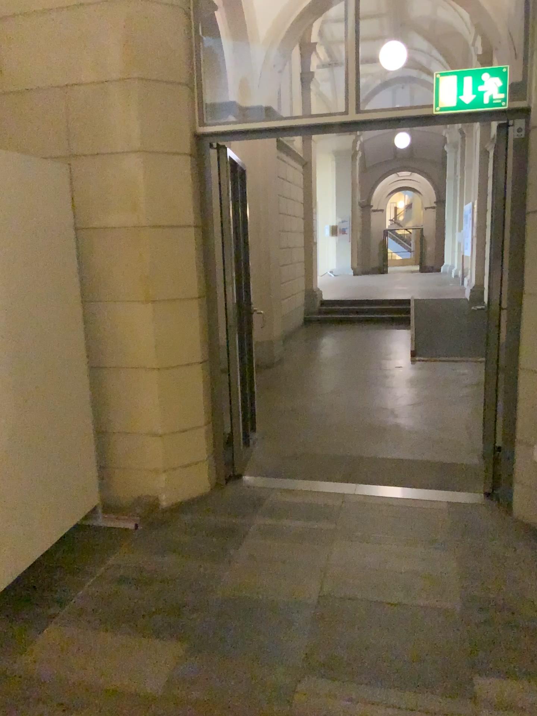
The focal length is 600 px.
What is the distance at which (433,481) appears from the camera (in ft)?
12.3

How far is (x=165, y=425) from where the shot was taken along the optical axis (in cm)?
352

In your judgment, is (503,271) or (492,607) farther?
(503,271)

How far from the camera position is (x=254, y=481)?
3.87m

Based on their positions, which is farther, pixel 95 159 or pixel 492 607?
pixel 95 159

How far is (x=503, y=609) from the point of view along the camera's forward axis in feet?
8.09

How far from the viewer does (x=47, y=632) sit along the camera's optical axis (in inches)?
94.1

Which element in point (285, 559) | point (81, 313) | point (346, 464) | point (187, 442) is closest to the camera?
point (285, 559)

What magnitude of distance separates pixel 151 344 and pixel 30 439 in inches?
37.5

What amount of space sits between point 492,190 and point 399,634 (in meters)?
2.31

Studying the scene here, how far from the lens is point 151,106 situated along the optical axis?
3.19 metres

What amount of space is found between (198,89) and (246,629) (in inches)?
112

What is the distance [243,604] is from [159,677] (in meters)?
0.51

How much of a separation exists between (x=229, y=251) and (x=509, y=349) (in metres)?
1.83

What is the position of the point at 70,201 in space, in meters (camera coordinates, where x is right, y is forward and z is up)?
(-1.07, 3.23, 0.80)

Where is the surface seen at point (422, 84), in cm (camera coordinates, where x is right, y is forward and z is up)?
(83, 319, 142)

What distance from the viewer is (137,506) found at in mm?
3490

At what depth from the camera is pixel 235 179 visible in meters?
3.97

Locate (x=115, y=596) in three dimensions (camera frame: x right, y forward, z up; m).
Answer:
(-0.67, 2.63, -1.08)

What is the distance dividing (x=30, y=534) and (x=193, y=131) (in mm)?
2290

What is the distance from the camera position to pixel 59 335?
9.36 feet

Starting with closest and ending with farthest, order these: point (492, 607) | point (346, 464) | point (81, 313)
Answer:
1. point (492, 607)
2. point (81, 313)
3. point (346, 464)

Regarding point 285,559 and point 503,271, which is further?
point 503,271
